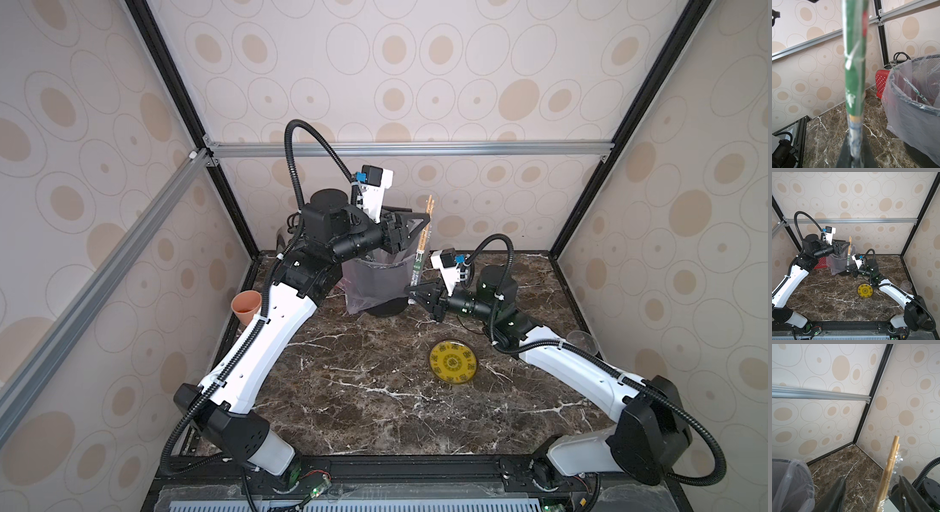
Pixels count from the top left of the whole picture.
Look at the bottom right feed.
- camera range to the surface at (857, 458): 782 millimeters
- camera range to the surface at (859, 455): 820 millimeters
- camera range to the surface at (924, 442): 564 millimeters
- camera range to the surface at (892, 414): 683 millimeters
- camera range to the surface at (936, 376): 465 millimeters
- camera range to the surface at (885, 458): 798 millimeters
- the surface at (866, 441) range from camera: 903 millimeters
